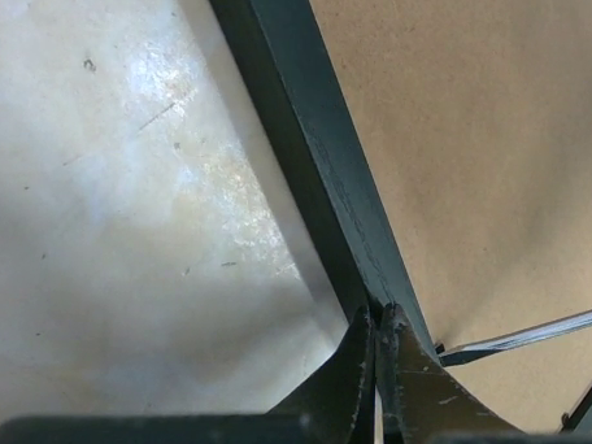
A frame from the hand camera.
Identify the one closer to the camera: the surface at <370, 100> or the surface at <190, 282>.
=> surface at <190, 282>
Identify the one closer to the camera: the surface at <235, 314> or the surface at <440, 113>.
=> surface at <235, 314>
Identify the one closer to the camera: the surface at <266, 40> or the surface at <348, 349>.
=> surface at <348, 349>
